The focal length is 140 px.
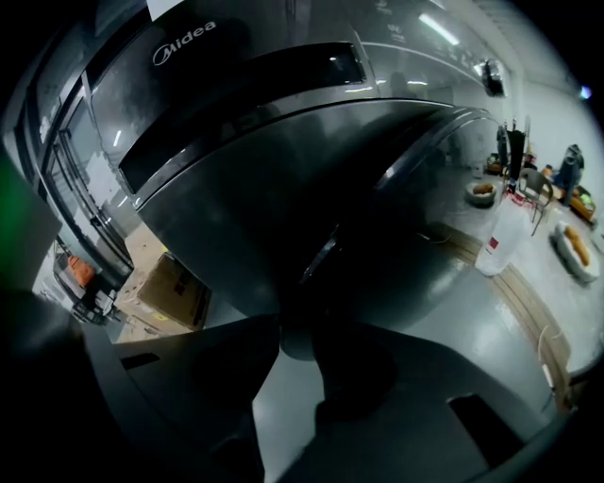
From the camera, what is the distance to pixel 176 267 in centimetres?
72.1

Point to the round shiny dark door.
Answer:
(421, 212)

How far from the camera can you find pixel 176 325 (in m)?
0.628

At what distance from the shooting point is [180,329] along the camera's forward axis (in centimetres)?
66.6

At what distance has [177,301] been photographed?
0.655 meters

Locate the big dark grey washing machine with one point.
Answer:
[235,114]

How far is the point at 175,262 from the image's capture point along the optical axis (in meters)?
0.713

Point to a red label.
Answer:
(494, 242)
